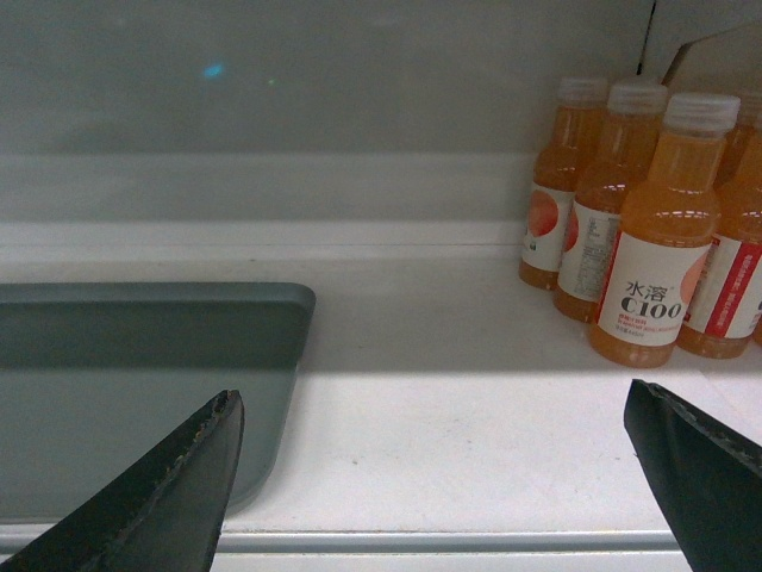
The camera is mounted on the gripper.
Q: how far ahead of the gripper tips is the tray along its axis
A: 16.1 centimeters
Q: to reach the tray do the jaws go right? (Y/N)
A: N
